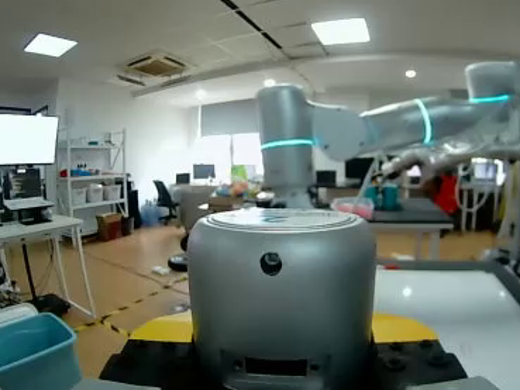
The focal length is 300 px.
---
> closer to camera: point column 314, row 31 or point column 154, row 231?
Point column 314, row 31.
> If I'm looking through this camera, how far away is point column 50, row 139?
178 cm.
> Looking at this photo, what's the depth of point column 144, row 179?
536 cm.
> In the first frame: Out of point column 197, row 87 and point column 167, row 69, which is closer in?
Point column 167, row 69.
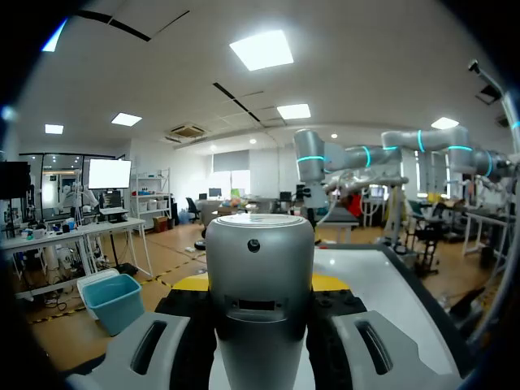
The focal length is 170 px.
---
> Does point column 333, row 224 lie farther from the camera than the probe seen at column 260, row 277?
Yes.
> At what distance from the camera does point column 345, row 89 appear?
207 cm.
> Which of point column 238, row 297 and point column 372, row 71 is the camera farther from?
Point column 372, row 71.
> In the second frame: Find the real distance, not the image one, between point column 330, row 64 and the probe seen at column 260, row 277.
247 cm.
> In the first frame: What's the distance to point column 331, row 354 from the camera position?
7 cm.
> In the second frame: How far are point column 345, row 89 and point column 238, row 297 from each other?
300 cm.
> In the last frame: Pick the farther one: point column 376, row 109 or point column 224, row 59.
Point column 376, row 109.
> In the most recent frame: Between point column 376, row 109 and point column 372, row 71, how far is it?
126 cm.
